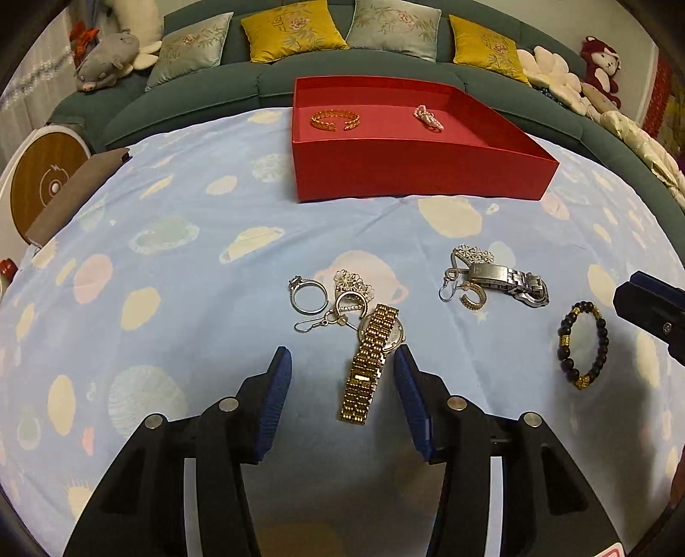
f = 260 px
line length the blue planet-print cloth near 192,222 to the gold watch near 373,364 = 169 mm
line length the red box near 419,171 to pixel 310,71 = 784 mm
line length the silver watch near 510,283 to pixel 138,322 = 232 mm
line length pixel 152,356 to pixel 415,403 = 137 mm
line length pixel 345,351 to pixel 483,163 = 172 mm
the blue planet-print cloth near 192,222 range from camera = 179 mm
